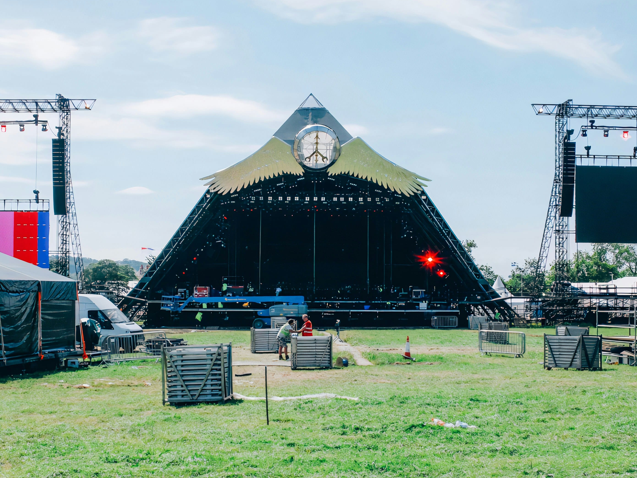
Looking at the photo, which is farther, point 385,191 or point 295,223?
point 295,223

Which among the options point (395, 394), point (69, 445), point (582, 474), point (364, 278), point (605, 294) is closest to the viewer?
point (582, 474)

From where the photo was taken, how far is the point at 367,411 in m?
10.5

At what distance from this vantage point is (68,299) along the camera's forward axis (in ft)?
65.8

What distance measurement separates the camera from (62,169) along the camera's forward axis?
1791 inches

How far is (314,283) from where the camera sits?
45.8 m

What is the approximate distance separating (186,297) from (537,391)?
3661cm

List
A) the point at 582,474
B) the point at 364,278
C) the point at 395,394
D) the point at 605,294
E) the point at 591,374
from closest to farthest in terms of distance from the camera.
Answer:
the point at 582,474 < the point at 395,394 < the point at 591,374 < the point at 605,294 < the point at 364,278

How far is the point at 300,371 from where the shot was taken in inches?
678

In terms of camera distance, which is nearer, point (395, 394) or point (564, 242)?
point (395, 394)

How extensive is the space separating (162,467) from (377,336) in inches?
1059

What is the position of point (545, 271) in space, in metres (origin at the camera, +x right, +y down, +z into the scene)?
(18.18, 2.64, 50.31)

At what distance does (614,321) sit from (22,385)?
136 feet

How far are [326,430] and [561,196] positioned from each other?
4065cm

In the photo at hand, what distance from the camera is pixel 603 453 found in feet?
25.4

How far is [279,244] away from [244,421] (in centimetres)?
4671

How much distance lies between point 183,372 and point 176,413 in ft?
4.32

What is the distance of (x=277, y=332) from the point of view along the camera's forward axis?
23.7m

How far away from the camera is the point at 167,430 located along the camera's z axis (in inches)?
357

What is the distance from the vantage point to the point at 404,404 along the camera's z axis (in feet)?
36.6

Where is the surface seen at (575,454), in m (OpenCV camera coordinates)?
(3.21, 2.69, 7.74)

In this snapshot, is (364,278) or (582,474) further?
(364,278)

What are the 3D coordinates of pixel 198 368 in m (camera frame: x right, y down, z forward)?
(-2.28, 2.45, 11.78)
